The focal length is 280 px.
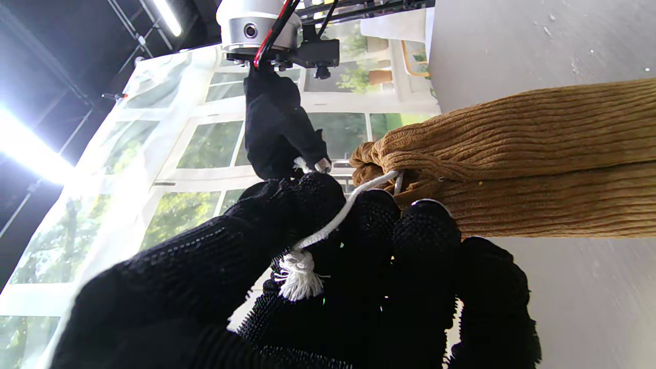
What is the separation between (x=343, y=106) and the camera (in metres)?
0.862

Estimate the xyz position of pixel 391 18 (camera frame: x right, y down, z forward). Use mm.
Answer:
(262, -650, 1023)

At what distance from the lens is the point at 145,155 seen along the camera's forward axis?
2.691 feet

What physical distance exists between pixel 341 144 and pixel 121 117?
0.759m

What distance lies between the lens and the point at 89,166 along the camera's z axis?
829mm

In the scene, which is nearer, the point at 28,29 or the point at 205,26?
the point at 28,29

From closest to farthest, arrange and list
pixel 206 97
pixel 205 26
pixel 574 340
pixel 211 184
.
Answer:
pixel 574 340
pixel 211 184
pixel 206 97
pixel 205 26

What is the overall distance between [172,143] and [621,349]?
3.172 ft

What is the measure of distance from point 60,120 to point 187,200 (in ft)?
7.430

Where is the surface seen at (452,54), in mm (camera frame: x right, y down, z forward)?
(312, -334, 658)

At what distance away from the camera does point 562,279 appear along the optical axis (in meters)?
0.327

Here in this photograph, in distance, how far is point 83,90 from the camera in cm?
229.3

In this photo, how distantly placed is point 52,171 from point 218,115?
1.967 m

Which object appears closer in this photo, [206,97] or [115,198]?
[115,198]

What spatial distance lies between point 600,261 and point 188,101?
41.21 inches

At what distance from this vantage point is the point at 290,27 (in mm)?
262

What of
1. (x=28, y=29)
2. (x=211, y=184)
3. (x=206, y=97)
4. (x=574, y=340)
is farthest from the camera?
(x=28, y=29)

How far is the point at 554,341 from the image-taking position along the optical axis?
1.136ft

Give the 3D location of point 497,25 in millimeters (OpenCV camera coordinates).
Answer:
(279, -268, 437)

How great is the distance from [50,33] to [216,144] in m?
2.440

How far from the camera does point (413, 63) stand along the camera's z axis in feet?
3.039

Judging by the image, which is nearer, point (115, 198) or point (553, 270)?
point (553, 270)

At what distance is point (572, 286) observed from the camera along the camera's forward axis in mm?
310
